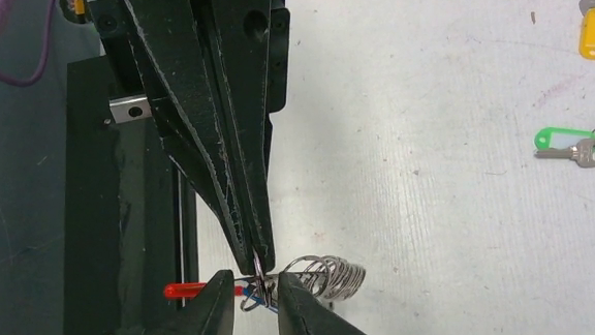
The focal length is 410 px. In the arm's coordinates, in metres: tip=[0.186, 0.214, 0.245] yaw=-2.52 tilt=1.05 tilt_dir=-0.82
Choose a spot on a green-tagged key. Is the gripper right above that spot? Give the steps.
Green-tagged key: at (559, 138)
Where the gripper would land: (254, 280)
Offset right in the picture ≈ 0.223 m
Offset up in the picture ≈ 0.136 m
Picture right, in the arm's axes = (cos(yaw), sin(yaw)) = (cos(-2.52), sin(-2.52)) = (-0.813, -0.582)
Picture up, in the arm's axes = (-sin(yaw), cos(yaw)) = (0.582, -0.813)
Move = offset right * picture right + offset up * picture up = 0.223 * (-0.813, -0.582) + 0.136 * (0.582, -0.813) = (-0.102, -0.240) m
Target = tip + move = (0.186, 0.214) + (-0.102, -0.240) = (0.084, -0.026) m
Length of the move = sqrt((-0.102)^2 + (-0.240)^2) = 0.261 m
Lined up (within 0.02 m)? 0.261 >= 0.02, so no
